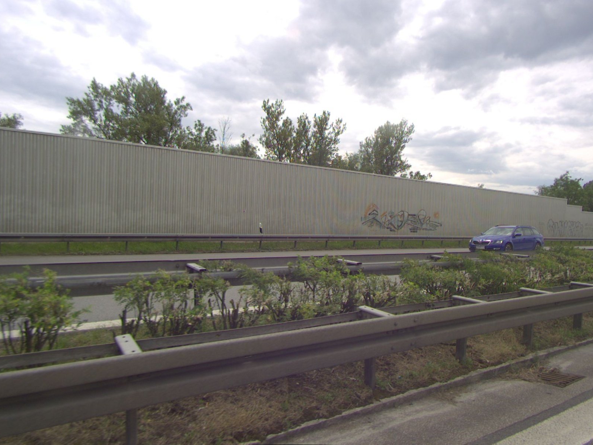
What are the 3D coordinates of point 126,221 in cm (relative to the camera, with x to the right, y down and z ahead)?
(-746, -4, 1596)

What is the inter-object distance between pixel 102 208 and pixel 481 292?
49.5 ft

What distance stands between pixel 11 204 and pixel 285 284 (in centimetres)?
1482

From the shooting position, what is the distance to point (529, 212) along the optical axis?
1376 inches

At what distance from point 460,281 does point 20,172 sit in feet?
52.2

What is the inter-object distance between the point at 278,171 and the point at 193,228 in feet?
18.0

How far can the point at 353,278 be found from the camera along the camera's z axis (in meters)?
3.96

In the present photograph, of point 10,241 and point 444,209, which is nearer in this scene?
point 10,241

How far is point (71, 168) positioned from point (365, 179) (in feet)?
52.7

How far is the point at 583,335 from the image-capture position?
5157 millimetres

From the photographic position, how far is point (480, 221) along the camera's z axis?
30.6 meters

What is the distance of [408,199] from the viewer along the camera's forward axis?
25.6m

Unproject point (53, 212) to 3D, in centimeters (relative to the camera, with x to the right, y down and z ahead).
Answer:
(-970, -39, 1456)

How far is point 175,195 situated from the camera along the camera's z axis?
17025 mm

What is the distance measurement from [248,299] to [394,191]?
75.1ft

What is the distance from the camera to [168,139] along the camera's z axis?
129 ft

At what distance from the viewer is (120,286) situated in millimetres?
3009

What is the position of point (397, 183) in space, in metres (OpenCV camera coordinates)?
(6.92, -2.53, 25.00)

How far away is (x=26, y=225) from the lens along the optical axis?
14.1 metres

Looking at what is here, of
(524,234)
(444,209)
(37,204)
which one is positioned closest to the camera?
(37,204)

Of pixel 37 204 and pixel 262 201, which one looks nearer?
pixel 37 204

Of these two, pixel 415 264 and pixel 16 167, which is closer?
pixel 415 264

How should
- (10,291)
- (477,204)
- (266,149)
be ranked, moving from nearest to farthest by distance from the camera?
(10,291), (477,204), (266,149)
